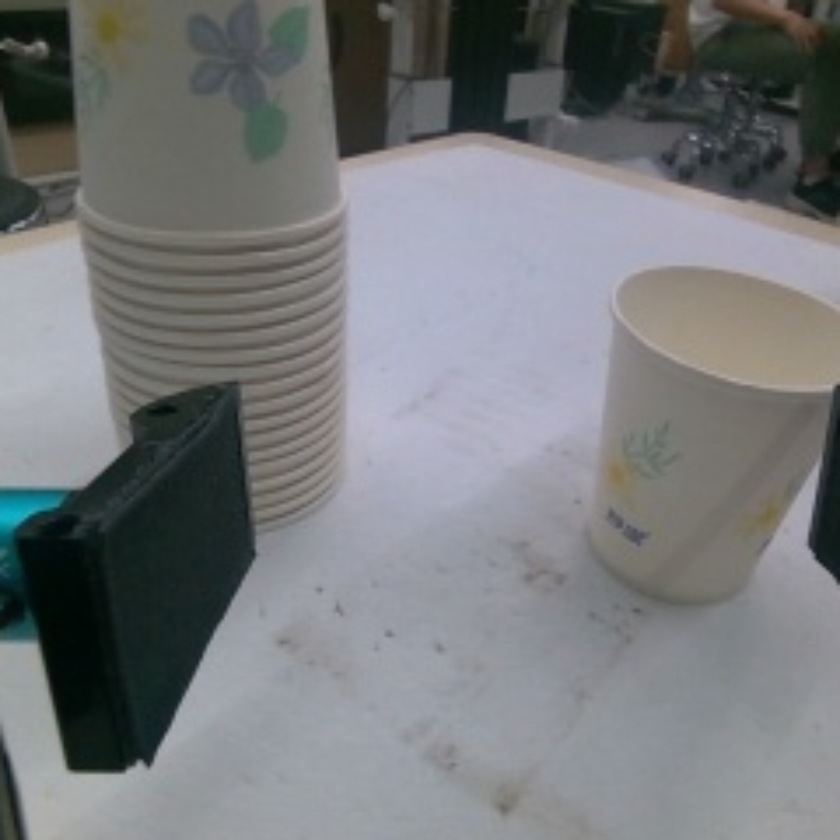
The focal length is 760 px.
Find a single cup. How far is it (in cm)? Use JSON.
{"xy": [715, 439], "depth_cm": 19.0}
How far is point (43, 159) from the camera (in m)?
2.356
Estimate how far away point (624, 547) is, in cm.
22.6
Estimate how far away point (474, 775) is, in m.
0.175
